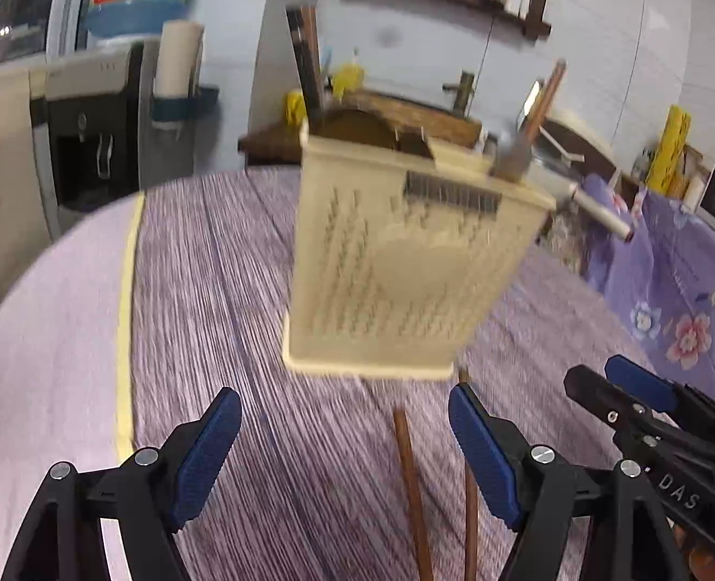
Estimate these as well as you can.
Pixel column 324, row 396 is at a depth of 8 inches.
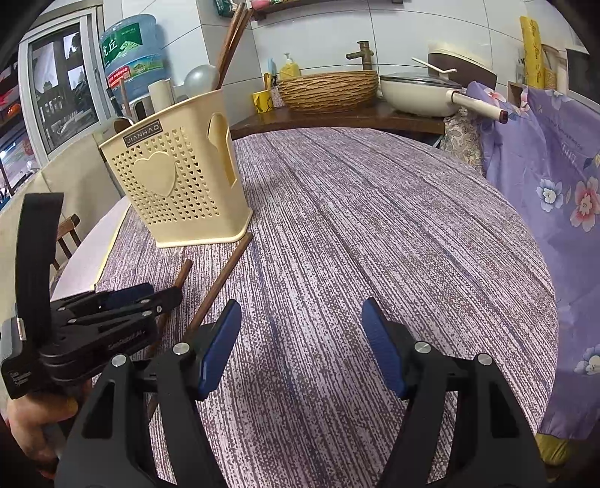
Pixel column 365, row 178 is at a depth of 12 inches.
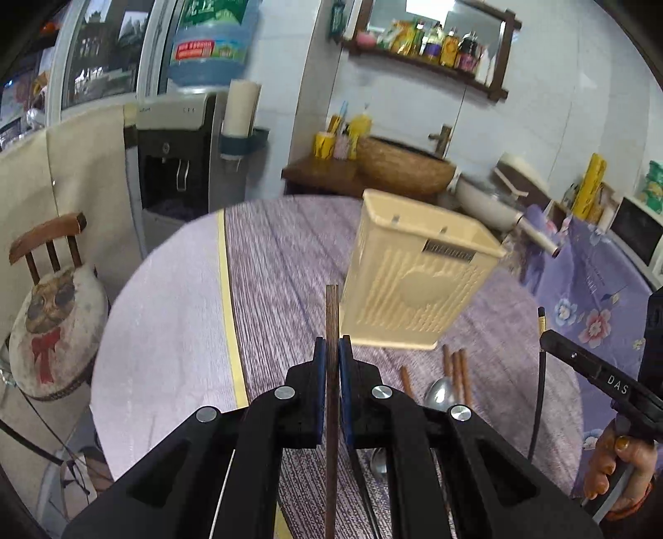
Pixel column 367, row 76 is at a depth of 34 inches.
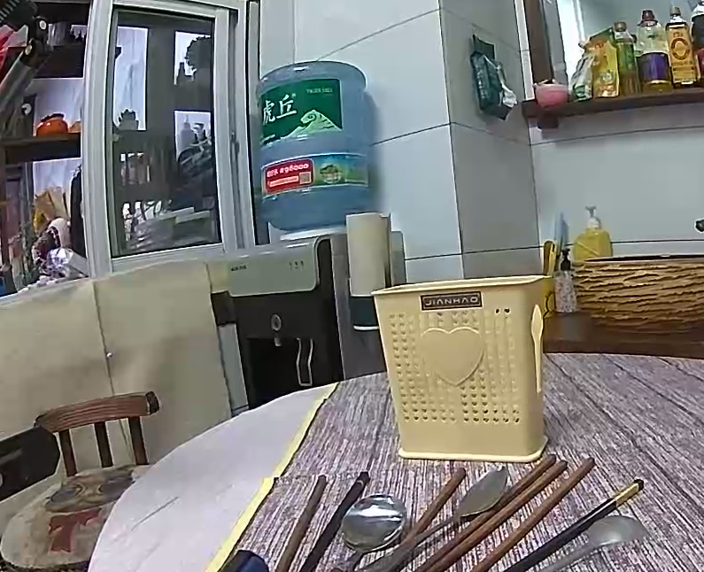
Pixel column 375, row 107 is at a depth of 51 inches.
